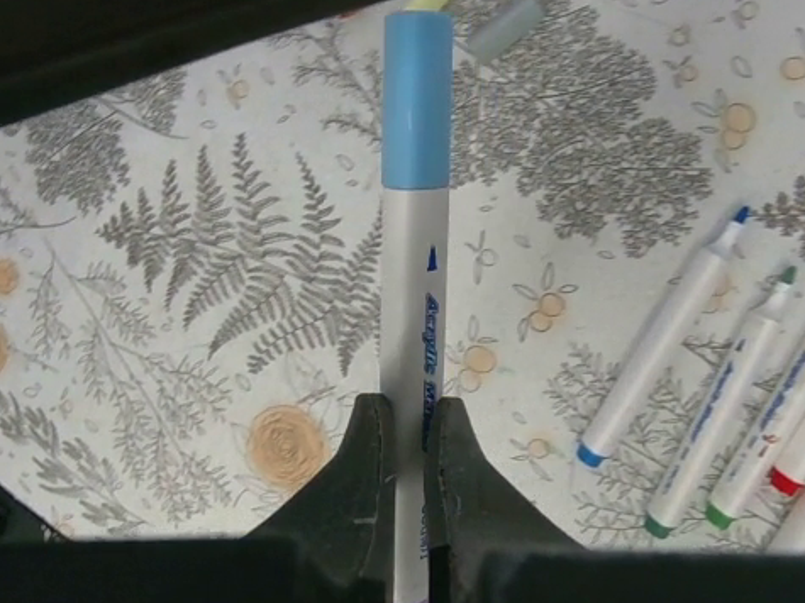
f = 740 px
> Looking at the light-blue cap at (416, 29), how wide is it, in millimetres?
12 millimetres or so.
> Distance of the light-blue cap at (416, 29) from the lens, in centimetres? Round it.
12 centimetres from the camera.
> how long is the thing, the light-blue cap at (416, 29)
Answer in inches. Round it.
I make the light-blue cap at (416, 29) about 1 inch.
